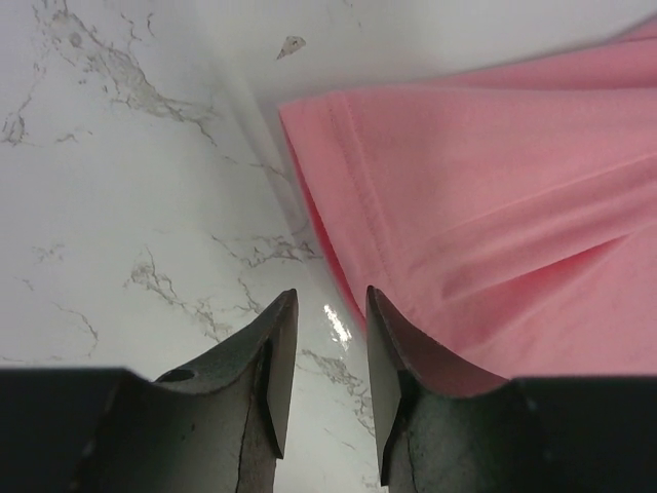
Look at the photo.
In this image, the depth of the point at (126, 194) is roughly 0.164 metres.
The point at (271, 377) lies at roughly 0.087 metres from the camera.
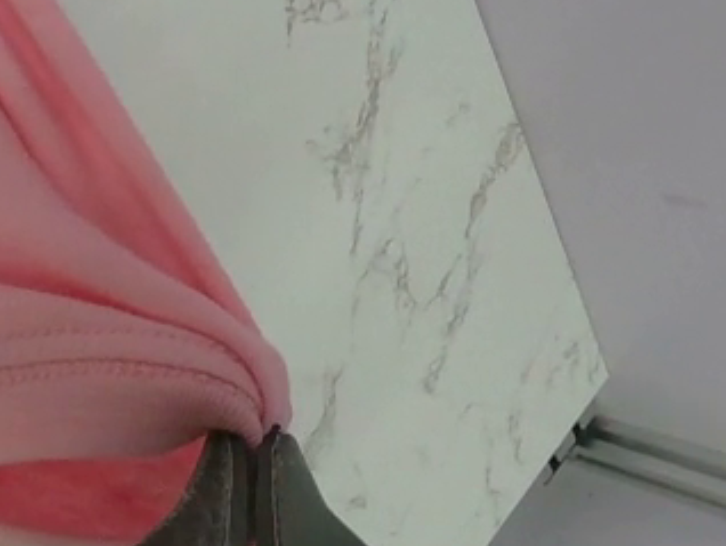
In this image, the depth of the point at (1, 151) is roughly 0.194 metres.
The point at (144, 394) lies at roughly 0.153 metres from the camera.
